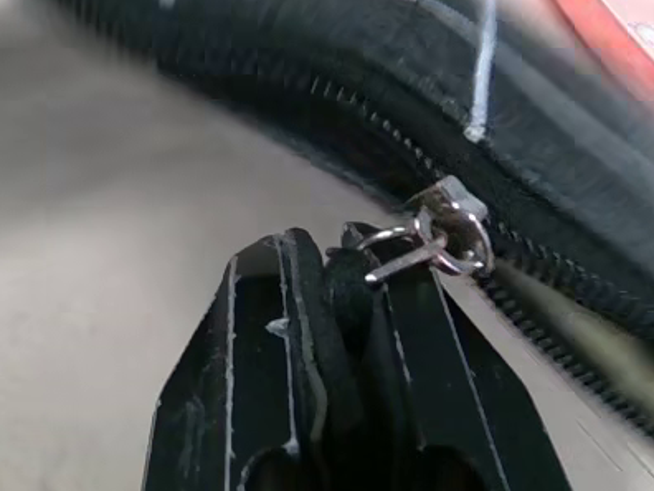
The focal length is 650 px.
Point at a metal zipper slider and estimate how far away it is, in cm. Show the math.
Location: (446, 228)
Endpoints: (362, 239), (482, 222)
Size in pixels = sqrt((482 - 362)^2 + (239 - 222)^2) = 121 px
Actual size ≈ 1.5 cm
Depth = focal length * actual size / size in pixels = 650 * 1.5 / 121 = 8.1 cm
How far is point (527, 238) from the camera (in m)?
0.081
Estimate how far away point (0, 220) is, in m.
0.164
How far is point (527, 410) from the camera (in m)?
0.063
